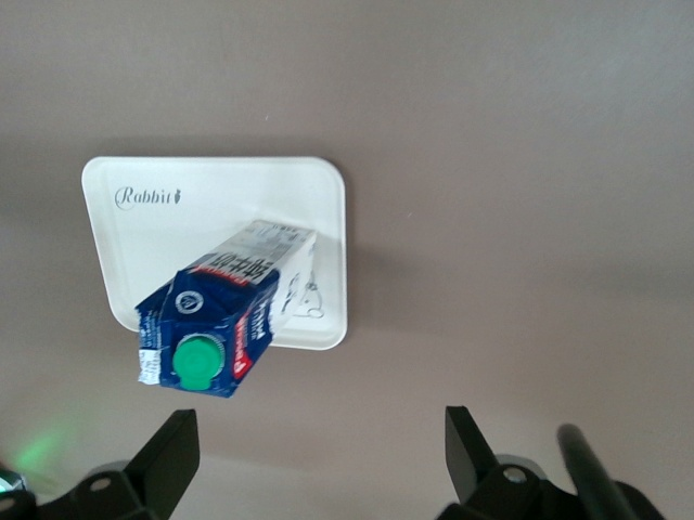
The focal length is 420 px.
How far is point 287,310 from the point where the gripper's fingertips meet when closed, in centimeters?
24.7

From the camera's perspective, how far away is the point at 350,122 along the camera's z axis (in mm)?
406

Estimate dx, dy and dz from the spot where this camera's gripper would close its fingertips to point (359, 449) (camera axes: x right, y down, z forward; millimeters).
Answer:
(24, 184, 381)

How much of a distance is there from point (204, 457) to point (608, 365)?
0.542 meters

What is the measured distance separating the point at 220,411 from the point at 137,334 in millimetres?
152

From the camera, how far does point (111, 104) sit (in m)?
0.447

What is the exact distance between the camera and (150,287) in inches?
20.32

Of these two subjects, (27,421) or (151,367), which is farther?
(27,421)

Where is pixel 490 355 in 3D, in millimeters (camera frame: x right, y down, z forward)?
(156, 104, 463)

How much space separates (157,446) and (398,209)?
0.340 metres

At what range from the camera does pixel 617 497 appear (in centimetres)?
9.2

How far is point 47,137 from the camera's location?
18.68 inches

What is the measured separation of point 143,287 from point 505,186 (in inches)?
17.09

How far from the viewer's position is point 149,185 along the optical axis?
1.536 ft

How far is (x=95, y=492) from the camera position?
99 millimetres

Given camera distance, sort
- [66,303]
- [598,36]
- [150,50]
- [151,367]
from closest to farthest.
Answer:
[151,367] → [598,36] → [150,50] → [66,303]

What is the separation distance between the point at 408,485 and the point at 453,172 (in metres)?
0.409

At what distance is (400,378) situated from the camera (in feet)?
1.623

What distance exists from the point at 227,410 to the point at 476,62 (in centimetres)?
50.8

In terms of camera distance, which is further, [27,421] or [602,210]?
[27,421]

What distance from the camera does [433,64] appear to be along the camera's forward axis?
0.375 meters

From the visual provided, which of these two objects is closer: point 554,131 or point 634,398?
point 554,131

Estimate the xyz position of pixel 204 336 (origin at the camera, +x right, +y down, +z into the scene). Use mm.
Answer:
(-98, 51, 284)

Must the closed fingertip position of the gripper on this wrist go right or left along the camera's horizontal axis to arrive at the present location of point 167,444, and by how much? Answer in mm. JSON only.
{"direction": "left", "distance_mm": 43}

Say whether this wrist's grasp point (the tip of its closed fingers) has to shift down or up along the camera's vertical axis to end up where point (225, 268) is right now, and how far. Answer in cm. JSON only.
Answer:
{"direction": "up", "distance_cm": 5.5}

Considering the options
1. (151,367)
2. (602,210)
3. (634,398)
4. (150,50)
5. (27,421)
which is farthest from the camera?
(27,421)

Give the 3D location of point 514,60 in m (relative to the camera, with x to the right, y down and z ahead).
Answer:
(0.143, -0.176, 0.362)
